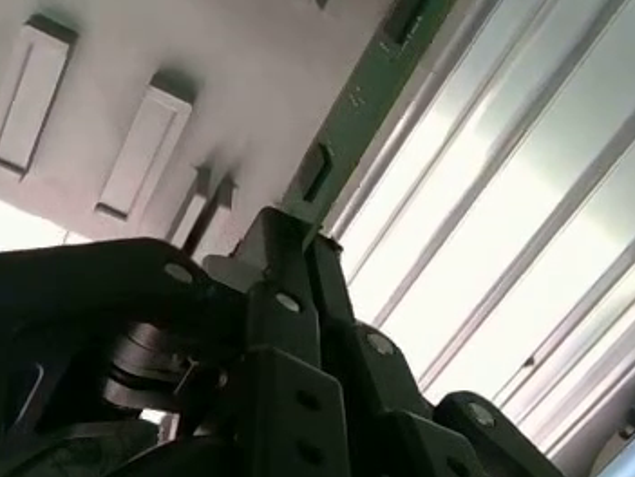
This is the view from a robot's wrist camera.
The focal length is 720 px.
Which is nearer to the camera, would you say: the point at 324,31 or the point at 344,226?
the point at 324,31
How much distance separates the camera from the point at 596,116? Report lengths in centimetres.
approximately 29.8 cm
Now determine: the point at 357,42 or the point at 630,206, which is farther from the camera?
the point at 630,206
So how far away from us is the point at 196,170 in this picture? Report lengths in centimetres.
approximately 28.2 cm
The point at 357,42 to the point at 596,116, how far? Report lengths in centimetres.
approximately 10.2 cm
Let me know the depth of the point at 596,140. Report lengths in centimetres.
approximately 30.2 cm
